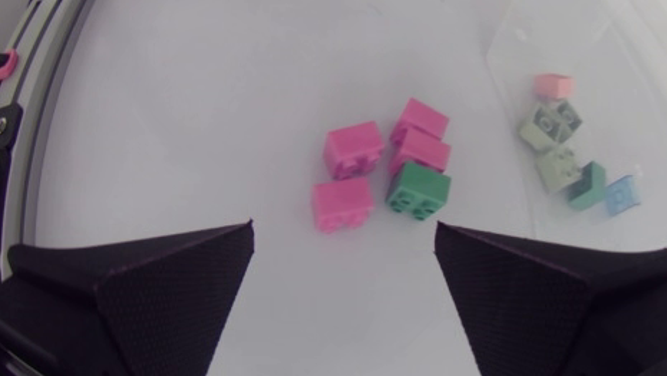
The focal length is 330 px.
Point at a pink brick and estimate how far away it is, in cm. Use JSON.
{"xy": [343, 200], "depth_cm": 18.0}
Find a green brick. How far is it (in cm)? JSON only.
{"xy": [420, 185], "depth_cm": 19.1}
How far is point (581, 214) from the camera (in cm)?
24.0
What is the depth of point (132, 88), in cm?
22.3
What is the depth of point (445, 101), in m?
0.267
